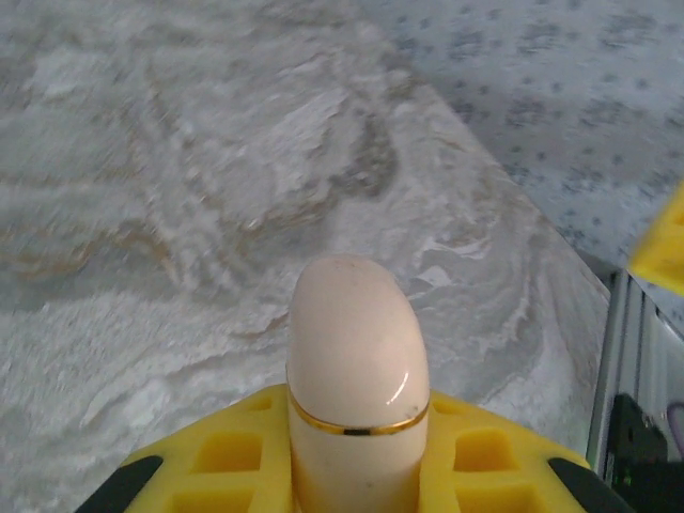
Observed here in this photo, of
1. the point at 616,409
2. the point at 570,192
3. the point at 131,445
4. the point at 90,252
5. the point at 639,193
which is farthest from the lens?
the point at 570,192

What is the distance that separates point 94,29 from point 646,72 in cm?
49.3

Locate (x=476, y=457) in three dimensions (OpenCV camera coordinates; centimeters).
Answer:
(2.2, 3.2, 6.6)

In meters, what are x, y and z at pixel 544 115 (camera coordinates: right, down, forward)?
(0.239, -0.164, 0.485)

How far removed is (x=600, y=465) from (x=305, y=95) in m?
0.40

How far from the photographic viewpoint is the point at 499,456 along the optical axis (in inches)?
2.51

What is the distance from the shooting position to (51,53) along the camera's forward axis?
255 millimetres

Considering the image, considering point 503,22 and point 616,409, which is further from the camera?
point 503,22

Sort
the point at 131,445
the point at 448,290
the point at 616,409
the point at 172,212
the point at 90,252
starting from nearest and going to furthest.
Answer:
the point at 131,445 → the point at 90,252 → the point at 172,212 → the point at 448,290 → the point at 616,409

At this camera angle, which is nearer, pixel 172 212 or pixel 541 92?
pixel 172 212

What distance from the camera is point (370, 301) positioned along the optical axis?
0.06 meters

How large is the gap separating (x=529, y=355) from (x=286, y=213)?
25.0 centimetres

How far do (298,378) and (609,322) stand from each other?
53.4 centimetres

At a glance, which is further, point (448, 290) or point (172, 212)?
point (448, 290)

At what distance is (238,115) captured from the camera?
1.031ft

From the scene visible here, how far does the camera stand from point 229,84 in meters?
0.32

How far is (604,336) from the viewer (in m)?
0.46

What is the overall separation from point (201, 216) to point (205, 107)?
0.09 metres

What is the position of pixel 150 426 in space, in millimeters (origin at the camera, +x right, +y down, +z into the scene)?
(-90, 80, 197)

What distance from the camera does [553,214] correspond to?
54.1cm

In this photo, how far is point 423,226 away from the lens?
373mm

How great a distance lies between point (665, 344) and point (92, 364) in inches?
24.80

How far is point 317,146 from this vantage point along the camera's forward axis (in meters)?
0.34
